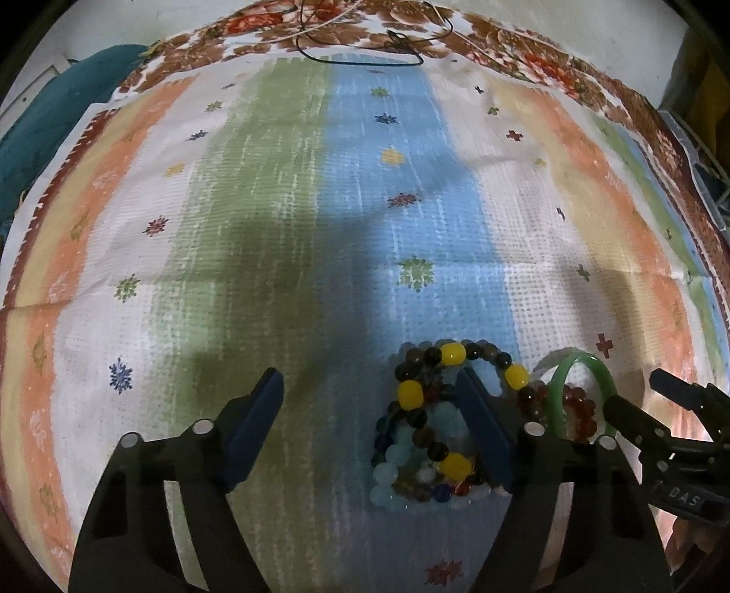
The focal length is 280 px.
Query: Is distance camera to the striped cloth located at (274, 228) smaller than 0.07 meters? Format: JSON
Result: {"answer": false}
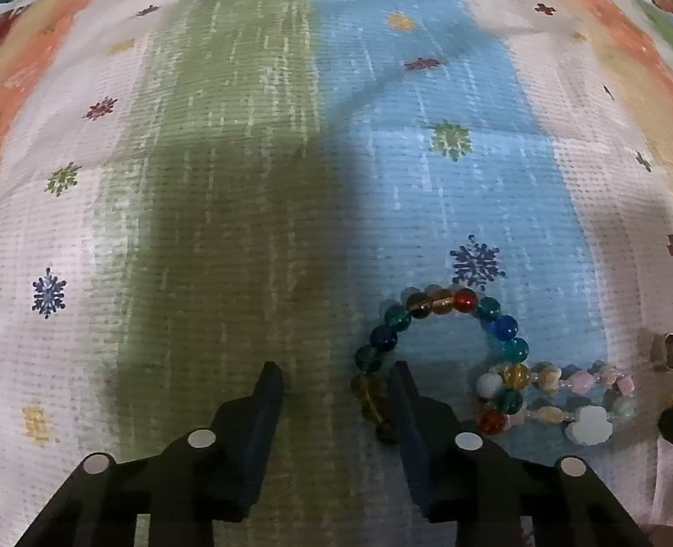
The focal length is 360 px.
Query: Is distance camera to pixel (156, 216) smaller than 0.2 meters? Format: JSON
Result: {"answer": true}
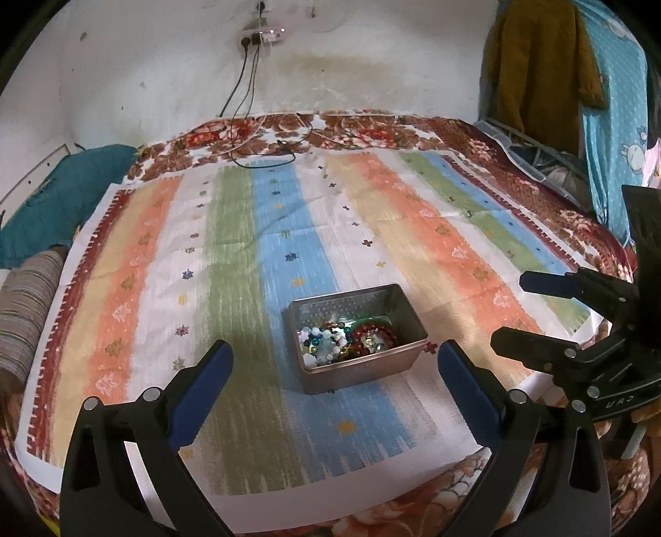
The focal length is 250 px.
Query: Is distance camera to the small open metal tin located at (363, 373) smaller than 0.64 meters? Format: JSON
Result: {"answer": true}
